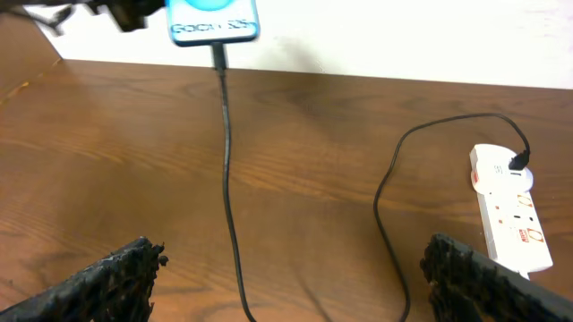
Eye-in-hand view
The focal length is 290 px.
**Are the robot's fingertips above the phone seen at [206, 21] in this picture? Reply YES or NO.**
NO

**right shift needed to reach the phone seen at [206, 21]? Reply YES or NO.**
NO

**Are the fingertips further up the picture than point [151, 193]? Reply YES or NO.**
NO

